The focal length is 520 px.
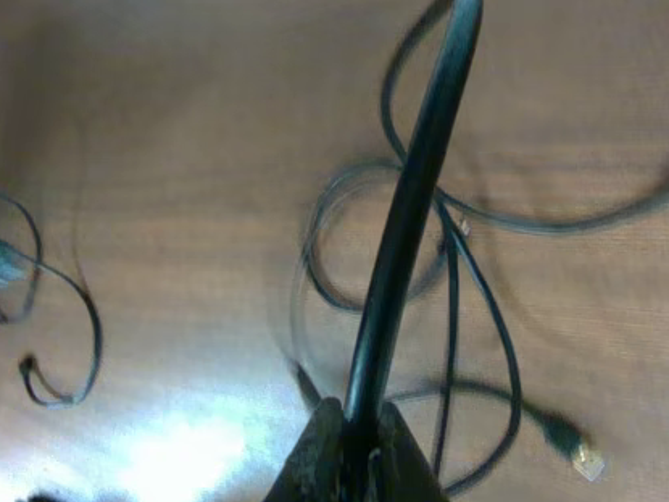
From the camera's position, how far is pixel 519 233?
13.09 inches

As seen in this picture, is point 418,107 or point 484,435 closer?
point 484,435

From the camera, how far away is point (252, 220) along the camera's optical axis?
469 mm

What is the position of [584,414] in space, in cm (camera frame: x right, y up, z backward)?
(14.7, -9.6, -30.2)

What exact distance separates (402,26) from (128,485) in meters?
0.496

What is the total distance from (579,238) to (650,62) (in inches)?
4.43

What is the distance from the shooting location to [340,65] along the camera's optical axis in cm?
43.0

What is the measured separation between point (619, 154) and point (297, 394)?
0.290m

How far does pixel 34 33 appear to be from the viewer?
2.444ft

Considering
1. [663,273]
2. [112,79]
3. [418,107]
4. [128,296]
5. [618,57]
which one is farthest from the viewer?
[112,79]

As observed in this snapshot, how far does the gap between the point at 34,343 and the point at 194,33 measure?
16.43 inches

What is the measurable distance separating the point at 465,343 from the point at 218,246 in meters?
0.251

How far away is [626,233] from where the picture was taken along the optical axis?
29.6cm

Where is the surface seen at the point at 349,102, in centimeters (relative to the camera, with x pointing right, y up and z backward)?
(1.2, 12.0, -42.1)

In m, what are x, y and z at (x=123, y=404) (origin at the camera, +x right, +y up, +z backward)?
(-0.214, -0.155, -0.548)

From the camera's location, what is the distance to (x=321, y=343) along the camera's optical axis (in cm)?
41.4

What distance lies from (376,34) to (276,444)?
0.339 meters

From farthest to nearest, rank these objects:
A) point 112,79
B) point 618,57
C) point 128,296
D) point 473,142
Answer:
point 112,79
point 128,296
point 473,142
point 618,57

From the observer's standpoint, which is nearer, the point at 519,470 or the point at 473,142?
the point at 519,470

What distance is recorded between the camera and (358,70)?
419 mm

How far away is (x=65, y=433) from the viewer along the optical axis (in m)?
0.602

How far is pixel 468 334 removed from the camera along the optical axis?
34.6 centimetres

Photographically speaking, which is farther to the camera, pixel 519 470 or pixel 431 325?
pixel 431 325
